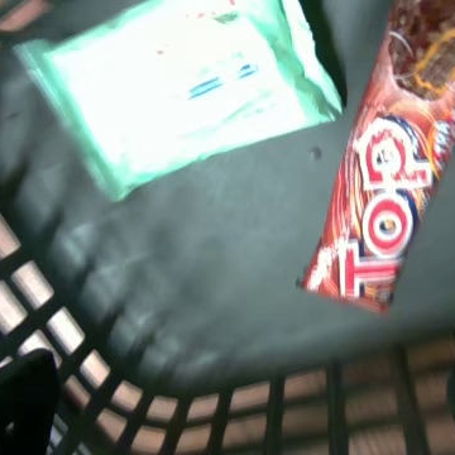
Laterally, the light green toilet tissue pack lies away from the gripper tips by 1 inch left.
Along the gripper's own axes, the packet seen at column 441, row 30 is offset from the fingertips by 3 inches right, 3 inches up and 5 inches forward.
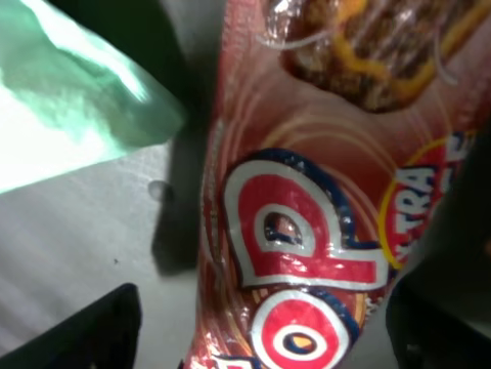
Along the gripper's own axes, the light green toilet tissue pack is offset from the fingertips by 1 inch left, 2 inches up and 1 inch back.
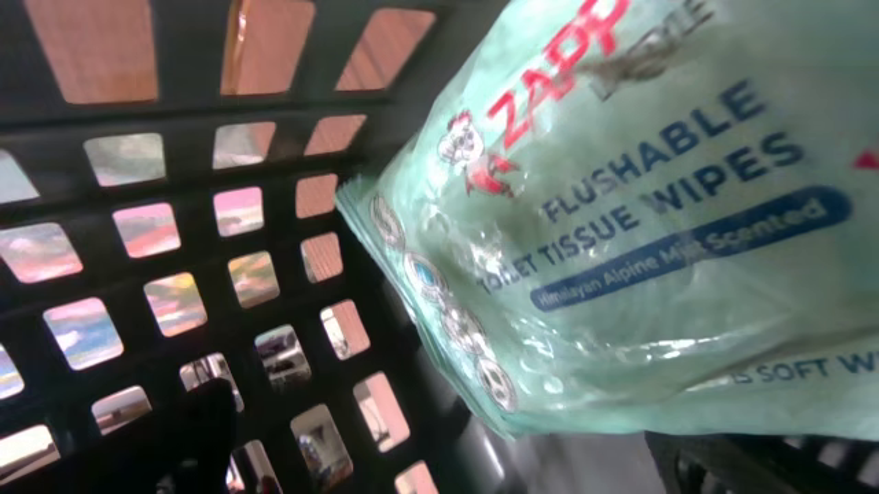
Along the gripper's own axes, the light green toilet tissue pack is offset from the fingertips by 1 inch right, 2 inches up and 1 inch back.
